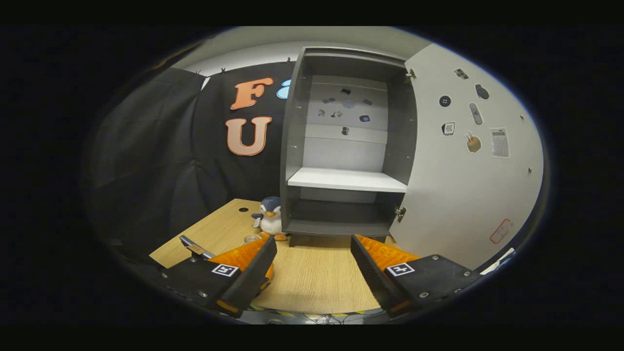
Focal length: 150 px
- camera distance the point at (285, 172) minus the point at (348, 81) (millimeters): -133
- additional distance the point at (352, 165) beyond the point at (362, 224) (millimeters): 154
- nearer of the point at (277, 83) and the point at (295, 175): point at (295, 175)
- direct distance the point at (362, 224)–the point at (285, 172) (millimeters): 367
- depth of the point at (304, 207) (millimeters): 665
